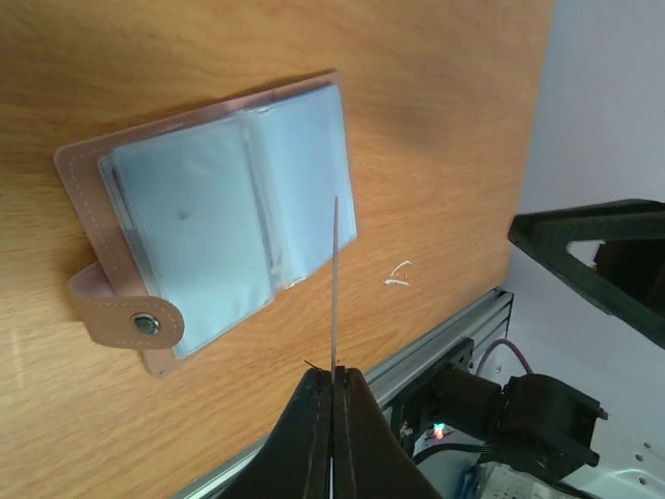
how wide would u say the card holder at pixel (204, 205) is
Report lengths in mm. I'd estimate 98 mm.
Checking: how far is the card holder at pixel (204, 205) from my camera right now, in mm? It's about 170 mm away.
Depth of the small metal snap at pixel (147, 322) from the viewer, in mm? Roughly 132 mm.
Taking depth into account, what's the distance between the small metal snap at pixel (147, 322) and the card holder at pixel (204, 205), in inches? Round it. My estimate is 2 in.
